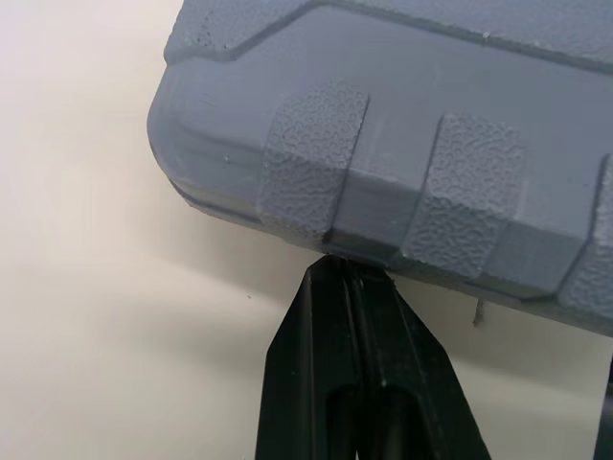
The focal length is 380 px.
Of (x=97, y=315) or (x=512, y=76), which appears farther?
(x=97, y=315)

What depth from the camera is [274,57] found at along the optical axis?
6.3 centimetres

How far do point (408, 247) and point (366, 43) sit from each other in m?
0.04

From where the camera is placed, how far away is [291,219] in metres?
0.06

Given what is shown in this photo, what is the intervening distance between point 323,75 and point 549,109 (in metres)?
0.04

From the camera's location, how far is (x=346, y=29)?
63 millimetres

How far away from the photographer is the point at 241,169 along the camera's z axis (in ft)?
0.20

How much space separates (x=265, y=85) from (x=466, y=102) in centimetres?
3.3

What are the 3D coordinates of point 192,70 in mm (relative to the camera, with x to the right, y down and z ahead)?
(-19, -28, 64)

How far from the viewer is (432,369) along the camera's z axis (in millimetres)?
61

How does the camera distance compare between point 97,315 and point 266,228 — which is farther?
point 97,315

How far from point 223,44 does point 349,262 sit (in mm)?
47

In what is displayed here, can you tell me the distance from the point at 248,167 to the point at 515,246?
0.144 ft

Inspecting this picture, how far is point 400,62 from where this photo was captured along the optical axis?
0.06 m

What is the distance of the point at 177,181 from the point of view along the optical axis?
6.6cm

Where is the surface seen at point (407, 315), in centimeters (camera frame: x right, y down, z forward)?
(1.9, 1.6, 7.1)

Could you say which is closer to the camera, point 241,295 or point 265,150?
point 265,150

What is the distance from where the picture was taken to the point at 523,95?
2.39 inches

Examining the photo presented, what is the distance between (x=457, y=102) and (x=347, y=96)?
0.058 feet

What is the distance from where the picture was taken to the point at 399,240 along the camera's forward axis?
0.06 meters

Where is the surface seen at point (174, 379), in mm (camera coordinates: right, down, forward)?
(-35, 39, 99)
